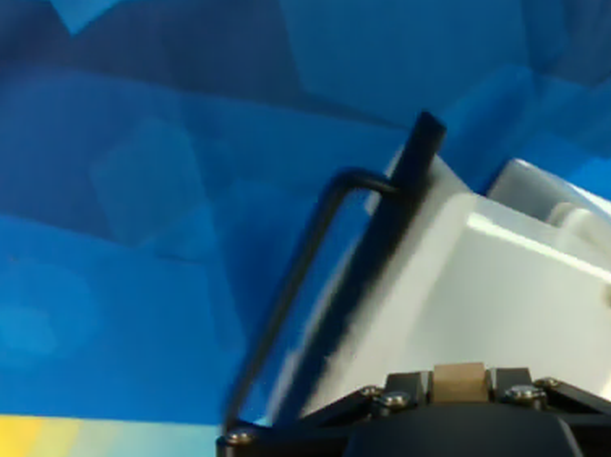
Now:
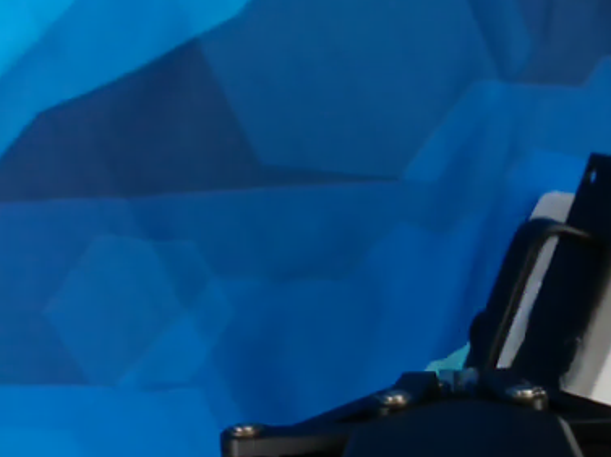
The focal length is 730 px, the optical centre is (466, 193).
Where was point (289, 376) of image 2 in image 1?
[281, 278]
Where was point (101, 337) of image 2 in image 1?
[130, 205]
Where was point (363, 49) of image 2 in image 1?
[414, 10]
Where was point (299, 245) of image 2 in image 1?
[316, 168]
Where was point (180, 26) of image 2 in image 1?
out of view
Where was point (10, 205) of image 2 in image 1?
[79, 74]
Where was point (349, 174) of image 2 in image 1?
[374, 117]
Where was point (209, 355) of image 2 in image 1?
[218, 243]
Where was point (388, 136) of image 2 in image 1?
[416, 92]
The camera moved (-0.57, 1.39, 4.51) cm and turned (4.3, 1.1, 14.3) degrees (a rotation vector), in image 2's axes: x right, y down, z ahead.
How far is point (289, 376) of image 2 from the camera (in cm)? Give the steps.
In image 1: (281, 278)
Lens distortion: small
Corrected for the turn = (281, 278) rotated by (-4.3, -1.1, -14.3) degrees = (298, 380)
Shift in x = 298 - 289 = 9 px, too small to triangulate
Estimated depth ≈ 41.2 cm
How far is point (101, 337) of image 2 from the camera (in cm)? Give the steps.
In image 1: (130, 205)
Lens distortion: small
Corrected for the turn = (130, 205) rotated by (-4.3, -1.1, -14.3) degrees = (131, 346)
Shift in x = 131 - 101 = 30 px
Pixels from centre = 131 - 466 = -335 px
Depth = (focal length × move right - pixels from centre × move ahead) / shift = (730 × (-0.57) - (-335) × 4.51) / 30 = (-416.1 - (-1510.85)) / 30 = 1094.75 / 30 = 36.5 cm
